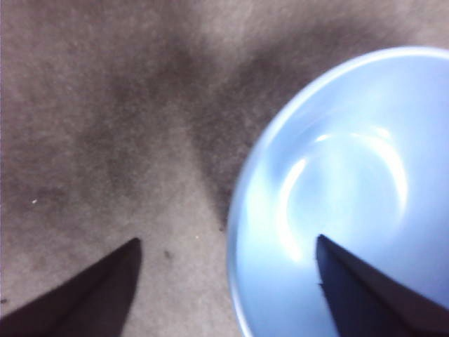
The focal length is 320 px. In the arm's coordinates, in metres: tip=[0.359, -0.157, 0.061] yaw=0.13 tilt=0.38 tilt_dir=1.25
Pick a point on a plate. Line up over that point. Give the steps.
Plate: at (348, 166)
Going straight down, the gripper lands at: (232, 245)
Error right in the image: about 0.062 m
Error up in the image: about 0.029 m
Image right, in the arm's axes = (cos(yaw), sin(yaw)) = (cos(0.13), sin(0.13)) = (0.992, 0.130)
Image up, in the arm's axes = (-sin(yaw), cos(yaw)) = (-0.130, 0.992)
Move = error right * image right + error up * image up = 0.062 * (0.992, 0.130) + 0.029 * (-0.130, 0.992) = (0.058, 0.037) m
Goal = tip + move = (0.359, -0.157) + (0.058, 0.037) = (0.417, -0.120) m
Length of the move = sqrt(0.058^2 + 0.037^2) = 0.069 m
Lined up before the move (within 0.02 m)? 0.069 >= 0.02, so no
